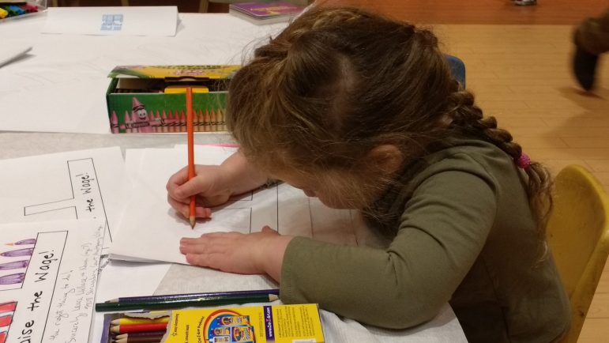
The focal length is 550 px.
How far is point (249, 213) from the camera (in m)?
0.710
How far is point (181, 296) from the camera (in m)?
0.541
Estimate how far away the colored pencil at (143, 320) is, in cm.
49.9
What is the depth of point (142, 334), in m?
0.484
